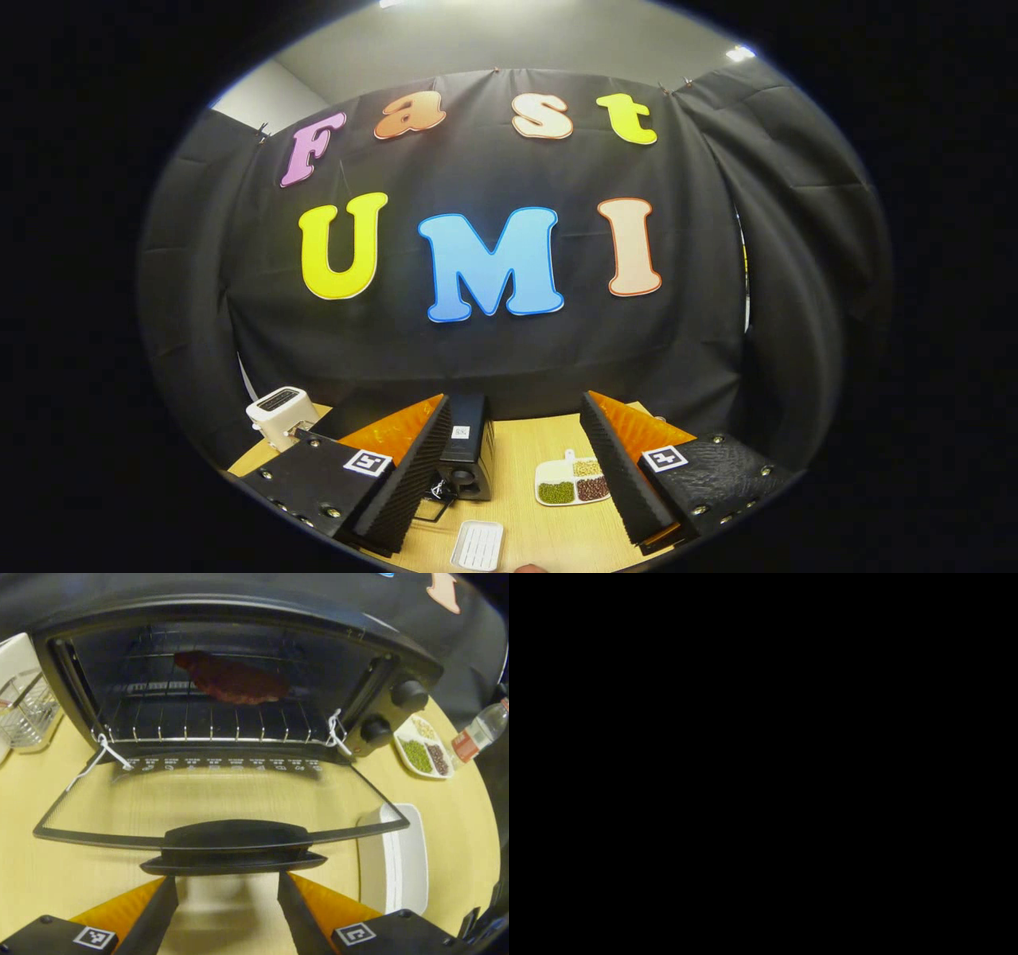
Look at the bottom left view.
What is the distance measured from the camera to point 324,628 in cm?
12.1

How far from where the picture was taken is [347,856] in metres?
0.21

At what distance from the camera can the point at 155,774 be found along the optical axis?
0.22m

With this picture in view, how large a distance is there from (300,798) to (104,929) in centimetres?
21.4

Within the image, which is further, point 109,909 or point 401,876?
point 401,876

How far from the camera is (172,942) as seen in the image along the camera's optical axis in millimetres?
130

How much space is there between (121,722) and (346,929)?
0.26m

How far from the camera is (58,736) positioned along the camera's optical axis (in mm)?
227

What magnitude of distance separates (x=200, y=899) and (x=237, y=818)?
92 millimetres

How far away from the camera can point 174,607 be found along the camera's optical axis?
0.10 metres

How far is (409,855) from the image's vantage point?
196mm

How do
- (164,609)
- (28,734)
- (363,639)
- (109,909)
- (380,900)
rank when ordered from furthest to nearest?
1. (28,734)
2. (380,900)
3. (363,639)
4. (164,609)
5. (109,909)

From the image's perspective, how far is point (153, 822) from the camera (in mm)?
192

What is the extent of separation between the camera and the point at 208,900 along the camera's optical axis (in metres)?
0.16

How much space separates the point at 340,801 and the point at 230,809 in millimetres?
123

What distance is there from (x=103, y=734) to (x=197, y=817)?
0.13 m

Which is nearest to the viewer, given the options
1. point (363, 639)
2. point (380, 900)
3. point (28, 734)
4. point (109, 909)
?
point (109, 909)

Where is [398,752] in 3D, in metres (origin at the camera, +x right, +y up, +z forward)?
(0.231, 0.023, 0.316)

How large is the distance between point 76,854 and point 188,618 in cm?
24.1

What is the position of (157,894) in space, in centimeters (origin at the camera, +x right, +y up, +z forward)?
(-5.1, -8.2, 10.0)

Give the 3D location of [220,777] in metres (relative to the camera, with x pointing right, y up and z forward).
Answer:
(-0.035, -0.015, 0.234)

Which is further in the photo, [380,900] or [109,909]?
[380,900]

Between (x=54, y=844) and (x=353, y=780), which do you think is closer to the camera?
(x=54, y=844)
